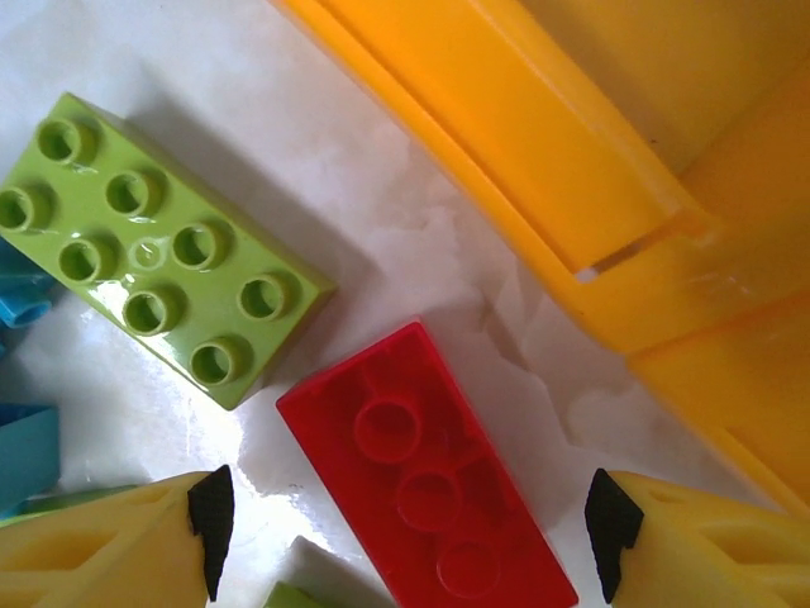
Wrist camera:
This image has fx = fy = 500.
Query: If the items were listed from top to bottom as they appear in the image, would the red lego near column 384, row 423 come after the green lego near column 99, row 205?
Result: yes
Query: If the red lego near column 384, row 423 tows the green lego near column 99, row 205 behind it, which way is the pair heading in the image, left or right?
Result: right
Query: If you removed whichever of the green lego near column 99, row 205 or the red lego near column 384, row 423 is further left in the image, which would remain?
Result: the red lego
